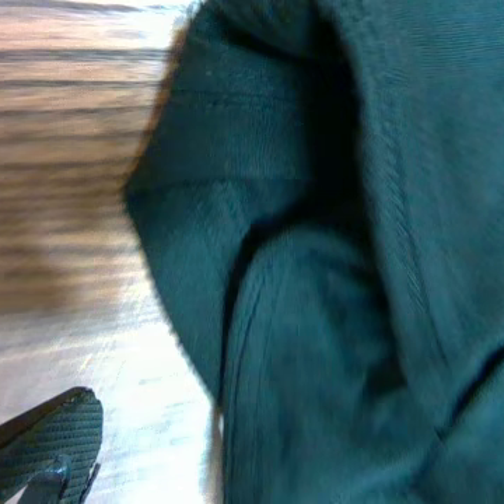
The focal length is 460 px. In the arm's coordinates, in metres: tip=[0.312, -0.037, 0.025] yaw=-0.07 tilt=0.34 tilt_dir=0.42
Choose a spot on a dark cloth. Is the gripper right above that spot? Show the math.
Dark cloth: pixel (447, 186)
Spot straight below the gripper: (277, 334)
Offset right in the picture ~ 0.046 m
Offset up in the picture ~ 0.041 m
Picture right, in the arm's axes = (cos(yaw), sin(yaw)) = (cos(-0.07), sin(-0.07)) = (0.998, -0.070)
Picture up, in the arm's axes = (-sin(yaw), cos(yaw)) = (0.070, 0.998)
Move = offset right * picture right + offset up * picture up = 0.046 * (0.998, -0.070) + 0.041 * (0.070, 0.998) = (0.049, 0.038) m
New position = tip + move = (0.312, -0.037) + (0.049, 0.038) = (0.361, 0.001) m
Distance to move = sqrt(0.049**2 + 0.038**2) = 0.062 m
Lined up (within 0.02 m)? 0.062 >= 0.02, so no
